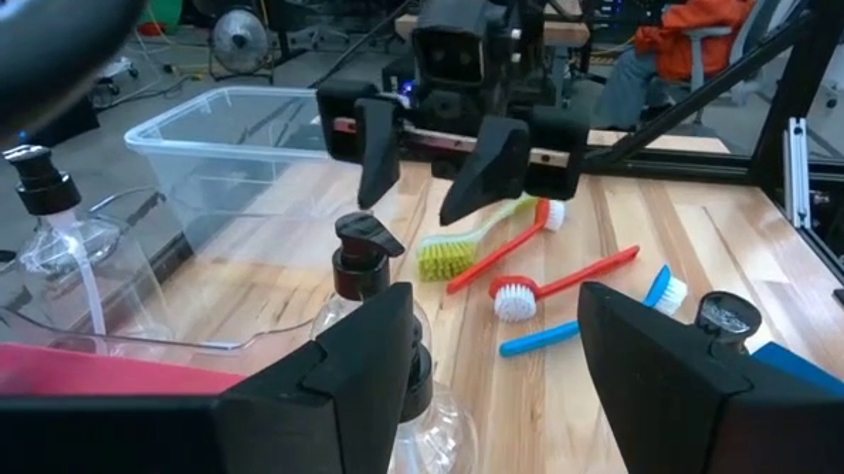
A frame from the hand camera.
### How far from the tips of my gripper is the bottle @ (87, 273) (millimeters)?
368 mm

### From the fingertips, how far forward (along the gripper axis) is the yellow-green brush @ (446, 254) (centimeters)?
34.7 cm

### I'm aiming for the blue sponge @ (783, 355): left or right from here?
right

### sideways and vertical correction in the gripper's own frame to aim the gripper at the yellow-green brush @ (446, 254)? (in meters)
left by 0.023 m, then down by 0.138 m

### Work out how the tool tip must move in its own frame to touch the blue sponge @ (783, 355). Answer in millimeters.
right by 252 mm, then down by 168 mm, then forward by 213 mm

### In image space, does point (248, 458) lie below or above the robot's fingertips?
below

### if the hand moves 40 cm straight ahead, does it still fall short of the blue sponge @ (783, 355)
no

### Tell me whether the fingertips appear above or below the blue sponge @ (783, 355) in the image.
above

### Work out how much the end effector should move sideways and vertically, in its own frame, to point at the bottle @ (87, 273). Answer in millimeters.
left by 287 mm, then down by 94 mm

